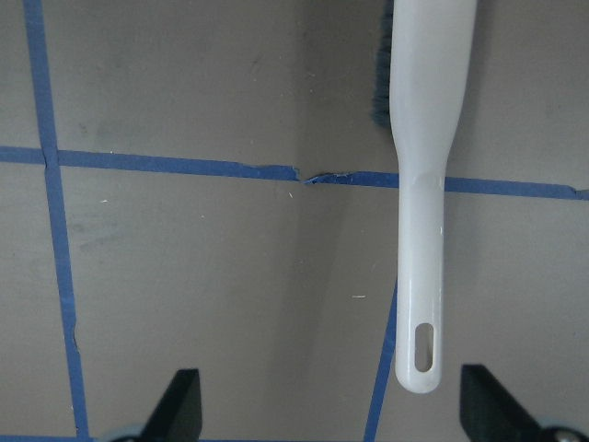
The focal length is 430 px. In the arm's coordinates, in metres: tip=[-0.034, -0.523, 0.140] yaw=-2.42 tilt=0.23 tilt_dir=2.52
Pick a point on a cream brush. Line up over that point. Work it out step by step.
Cream brush: pixel (423, 231)
Going straight down, the gripper lands at: (303, 242)
Gap right in the image ≈ 0.059 m
Gap up in the image ≈ 0.031 m
Image right, in the arm's axes = (cos(yaw), sin(yaw)) = (cos(-2.42), sin(-2.42)) = (-0.751, -0.661)
Image up, in the arm's axes = (-sin(yaw), cos(yaw)) = (0.661, -0.751)
Move = gap right * image right + gap up * image up = 0.059 * (-0.751, -0.661) + 0.031 * (0.661, -0.751) = (-0.024, -0.062) m
New position = tip + move = (-0.034, -0.523) + (-0.024, -0.062) = (-0.058, -0.585) m
Distance to move = sqrt((-0.024)^2 + (-0.062)^2) = 0.066 m
Lined up before moving (within 0.02 m)? 0.066 >= 0.02, so no
